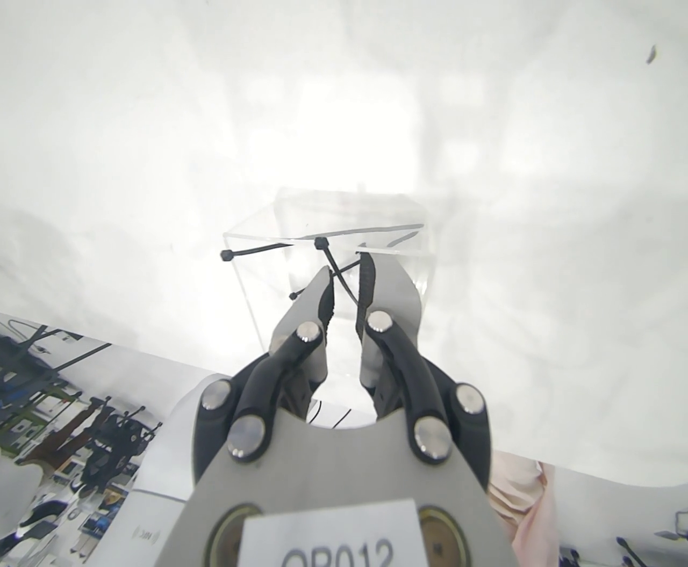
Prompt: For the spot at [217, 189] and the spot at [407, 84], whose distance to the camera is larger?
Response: spot at [217, 189]

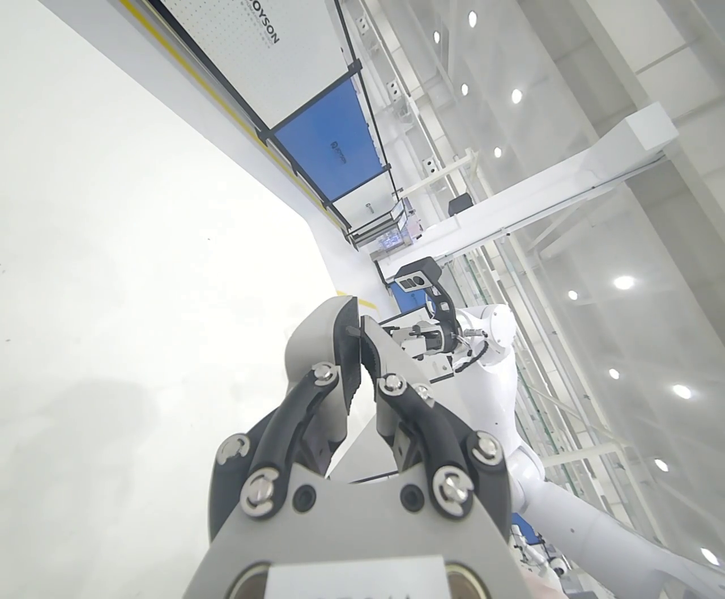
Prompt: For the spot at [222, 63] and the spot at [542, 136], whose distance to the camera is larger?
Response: spot at [542, 136]

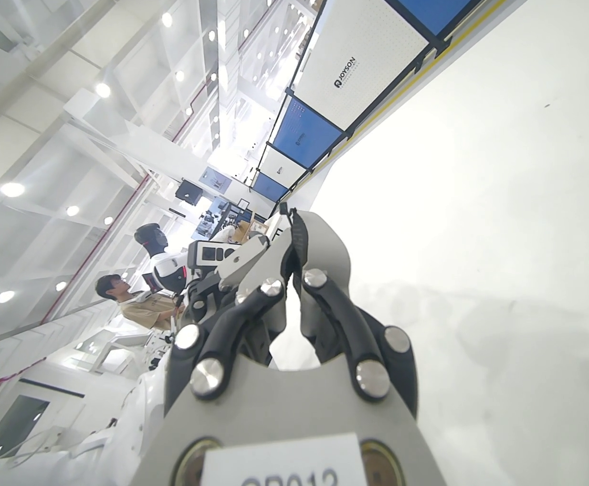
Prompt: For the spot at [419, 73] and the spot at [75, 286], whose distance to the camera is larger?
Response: spot at [75, 286]

